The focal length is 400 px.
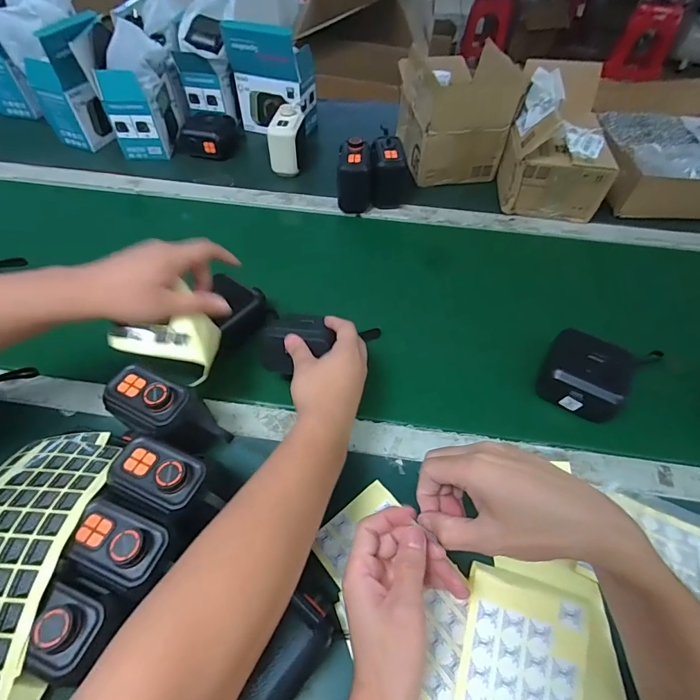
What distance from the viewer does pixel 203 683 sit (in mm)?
198

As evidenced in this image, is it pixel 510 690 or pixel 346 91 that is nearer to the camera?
pixel 510 690

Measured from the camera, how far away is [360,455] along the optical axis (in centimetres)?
44.8

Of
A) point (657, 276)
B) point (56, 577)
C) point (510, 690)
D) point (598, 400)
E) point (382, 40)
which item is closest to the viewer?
point (56, 577)

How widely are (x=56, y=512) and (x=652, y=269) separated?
33.28 inches

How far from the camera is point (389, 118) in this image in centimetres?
95.6

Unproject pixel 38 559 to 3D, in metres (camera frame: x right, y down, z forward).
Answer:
(-0.226, 0.152, 0.290)

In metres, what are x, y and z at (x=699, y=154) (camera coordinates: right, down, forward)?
(0.646, -0.360, 0.738)

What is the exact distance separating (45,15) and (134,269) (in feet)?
2.428

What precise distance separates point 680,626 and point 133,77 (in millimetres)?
979

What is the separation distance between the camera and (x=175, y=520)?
1.047 feet

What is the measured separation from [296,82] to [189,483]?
75.2 centimetres

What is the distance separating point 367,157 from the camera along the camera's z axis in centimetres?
65.9

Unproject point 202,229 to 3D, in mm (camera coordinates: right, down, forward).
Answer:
(-328, -268, 885)

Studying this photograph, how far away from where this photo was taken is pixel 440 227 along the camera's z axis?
68.1 centimetres

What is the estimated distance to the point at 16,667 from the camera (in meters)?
0.261

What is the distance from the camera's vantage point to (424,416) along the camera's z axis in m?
0.762

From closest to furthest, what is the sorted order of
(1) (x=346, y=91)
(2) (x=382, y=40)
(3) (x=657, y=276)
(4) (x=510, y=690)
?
(4) (x=510, y=690) → (3) (x=657, y=276) → (1) (x=346, y=91) → (2) (x=382, y=40)

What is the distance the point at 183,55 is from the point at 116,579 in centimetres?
85.4

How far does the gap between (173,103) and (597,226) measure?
33.64 inches

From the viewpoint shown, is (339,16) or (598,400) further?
(339,16)

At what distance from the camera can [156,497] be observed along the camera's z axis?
0.328 m
